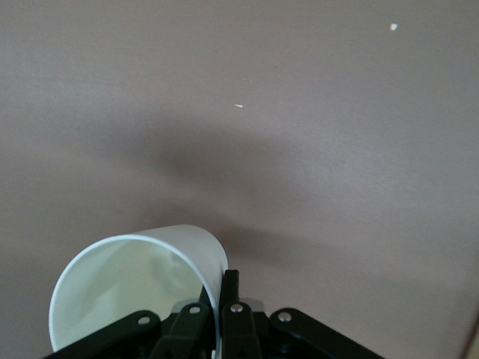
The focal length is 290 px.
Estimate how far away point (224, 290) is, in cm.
13.7
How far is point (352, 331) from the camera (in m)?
0.23
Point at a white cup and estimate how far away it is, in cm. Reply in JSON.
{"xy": [150, 269], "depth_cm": 19.2}
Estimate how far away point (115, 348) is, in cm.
9.5
